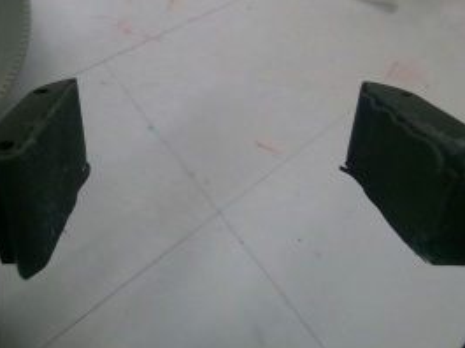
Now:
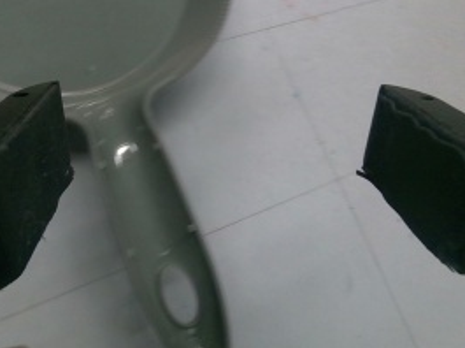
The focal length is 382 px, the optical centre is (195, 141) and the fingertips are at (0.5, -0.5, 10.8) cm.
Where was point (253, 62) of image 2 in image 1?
[92, 102]
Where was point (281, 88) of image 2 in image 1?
[131, 124]
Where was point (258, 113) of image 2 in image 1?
[108, 159]
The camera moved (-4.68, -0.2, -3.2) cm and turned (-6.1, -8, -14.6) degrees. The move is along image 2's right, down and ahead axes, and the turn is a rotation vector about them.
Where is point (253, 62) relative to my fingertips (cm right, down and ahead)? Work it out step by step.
In image 1: (92, 102)
Lens distortion: small
Corrected for the turn = (92, 102) rotated by (6.1, 8, 14.6) degrees = (164, 44)
Parallax in x = 164 − 253 = -89 px
Pixels from centre = 164 − 195 = -31 px
Depth = (focal length × move right − pixels from centre × move ahead) / parallax = (382 × (-4.68) − (-31) × (-3.2)) / (-89) = (-1787.76 − 99.2) / (-89) = -1886.96 / (-89) = 21.2 cm
Right of the camera = (x − centre x) × depth / focal length = (253 − 195) × 21.2 / 382 = 3.2 cm
Down from the camera = (y − centre y) × depth / focal length = (62 − 141) × 21.2 / 382 = -4.4 cm
Offset = (right, down, depth) − fingertips = (3.2, -4.4, 21.2) − (0.5, -0.5, 10.8) = (2.7, -3.9, 10.4) cm
Between the fingers? no
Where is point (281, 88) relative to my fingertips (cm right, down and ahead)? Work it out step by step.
In image 1: (131, 124)
Lens distortion: small
Corrected for the turn = (131, 124) rotated by (6.1, 8, 14.6) degrees = (195, 75)
Parallax in x = 195 − 281 = -86 px
Pixels from centre = 195 − 195 = 0 px
Depth = (focal length × move right − pixels from centre × move ahead) / parallax = (382 × (-4.68) − 0 × (-3.2)) / (-86) = (-1787.76 − 0) / (-86) = -1787.76 / (-86) = 20.8 cm
Right of the camera = (x − centre x) × depth / focal length = (281 − 195) × 20.8 / 382 = 4.7 cm
Down from the camera = (y − centre y) × depth / focal length = (88 − 141) × 20.8 / 382 = -2.9 cm
Offset = (right, down, depth) − fingertips = (4.7, -2.9, 20.8) − (0.5, -0.5, 10.8) = (4.2, -2.4, 10.0) cm
Between the fingers? no
